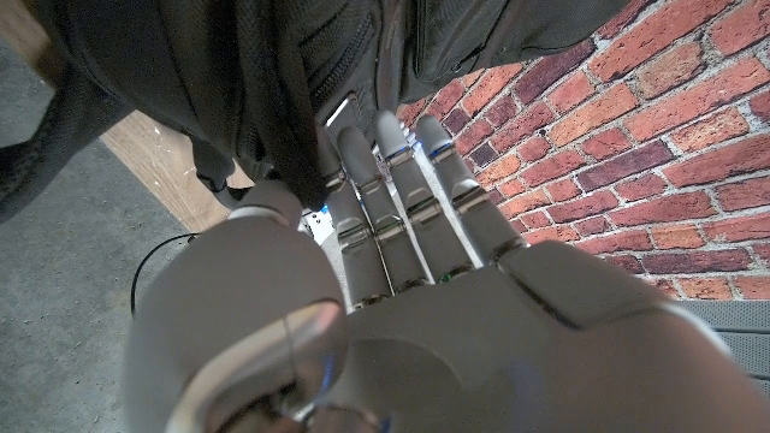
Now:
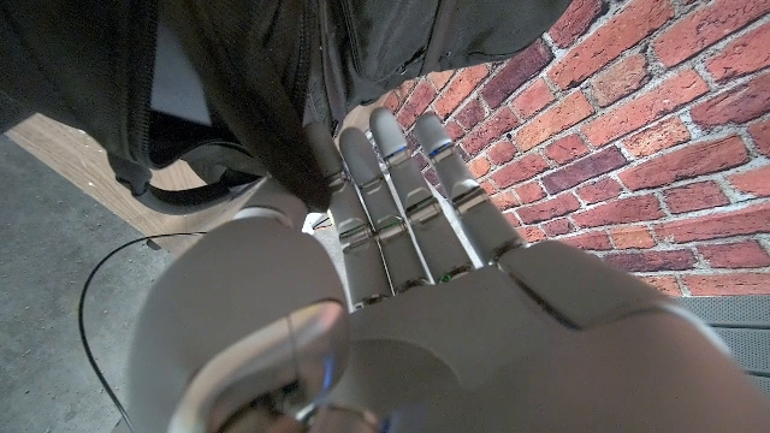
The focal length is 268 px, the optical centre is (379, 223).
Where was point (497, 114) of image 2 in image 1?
[530, 110]
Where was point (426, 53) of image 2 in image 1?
[484, 50]
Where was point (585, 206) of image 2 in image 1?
[624, 203]
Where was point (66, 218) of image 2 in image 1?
[111, 217]
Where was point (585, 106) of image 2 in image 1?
[628, 99]
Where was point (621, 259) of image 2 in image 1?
[663, 260]
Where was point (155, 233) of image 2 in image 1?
[200, 232]
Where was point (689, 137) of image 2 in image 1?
[748, 130]
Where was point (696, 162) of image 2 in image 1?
[754, 156]
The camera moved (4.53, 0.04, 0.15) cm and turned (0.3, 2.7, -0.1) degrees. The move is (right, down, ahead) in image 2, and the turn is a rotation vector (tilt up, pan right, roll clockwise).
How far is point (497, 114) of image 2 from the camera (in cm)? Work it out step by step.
In image 1: (530, 110)
Lens distortion: small, but non-square pixels can throw off triangulation
Estimated depth ≈ 72.7 cm
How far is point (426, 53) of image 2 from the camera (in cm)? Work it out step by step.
In image 1: (484, 50)
Lens distortion: small, but non-square pixels can throw off triangulation
Estimated depth ≈ 28.2 cm
